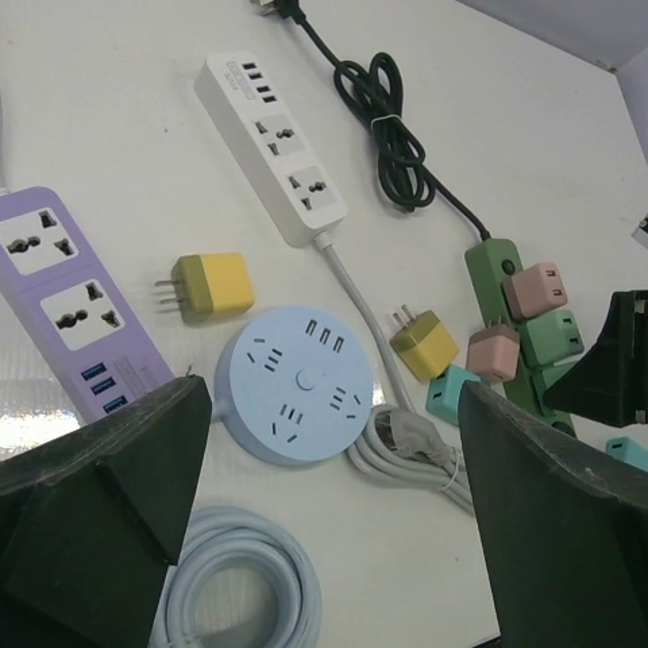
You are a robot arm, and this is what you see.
Input: If a robot misplaced the white power strip at x=242, y=100 onto the green power strip at x=494, y=259's location, which direction in the image fixes it, right or left?
A: left
B: right
Output: A: left
Input: Suppose the white power strip at x=242, y=100 is pushed on its left side, camera view. Does it slide toward the plug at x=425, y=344?
A: no
B: yes
Output: B: yes
Input: Suppose the photo is turned upside down. Does the plug end up nearer the bottom than the white power strip at x=242, y=100?
A: yes
B: no
Output: B: no
Input: Assuming grippers parked at each side edge of the image and the closer one picks things up, will the left gripper pick up the plug?
A: yes
B: no
Output: B: no
